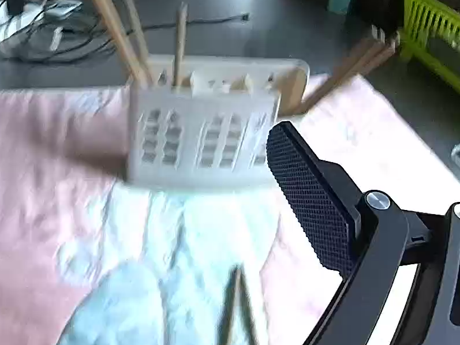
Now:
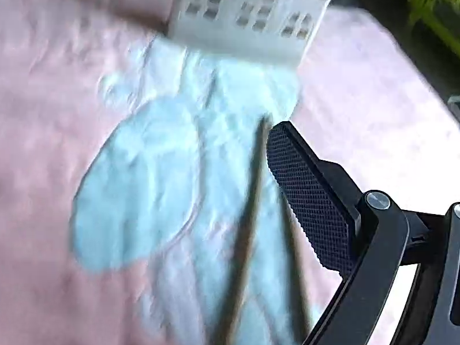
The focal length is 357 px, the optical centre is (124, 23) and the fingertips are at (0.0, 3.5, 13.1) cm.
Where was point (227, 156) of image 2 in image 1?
[193, 323]
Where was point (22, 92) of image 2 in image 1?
out of view
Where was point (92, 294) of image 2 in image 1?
out of view
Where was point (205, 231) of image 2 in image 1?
out of view
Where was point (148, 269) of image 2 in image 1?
out of view
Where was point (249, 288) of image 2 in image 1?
out of view
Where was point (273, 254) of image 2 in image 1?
out of view
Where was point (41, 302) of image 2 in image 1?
out of view
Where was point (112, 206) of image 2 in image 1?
out of view
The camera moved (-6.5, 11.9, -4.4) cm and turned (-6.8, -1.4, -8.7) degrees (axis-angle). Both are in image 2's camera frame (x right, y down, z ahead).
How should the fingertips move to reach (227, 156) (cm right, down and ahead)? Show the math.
In image 1: (193, 323)
Lens distortion: too large to triangulate
Depth by eye ≈ 29.6 cm
Right of the camera ≈ 9.3 cm
Down from the camera ≈ 11.9 cm
From the fingertips = (right, down, depth) − fingertips = (9.3, 11.9, 29.6) − (0.0, 3.5, 13.1) = (9.3, 8.4, 16.5) cm
Between the fingers? no
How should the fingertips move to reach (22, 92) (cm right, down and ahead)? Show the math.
In image 1: out of view, so can't triangulate
Depth by eye ≈ 32.5 cm
Right of the camera ≈ -9.6 cm
Down from the camera ≈ 6.5 cm
From the fingertips = (right, down, depth) − fingertips = (-9.6, 6.5, 32.5) − (0.0, 3.5, 13.1) = (-9.6, 3.0, 19.4) cm
Between the fingers? no
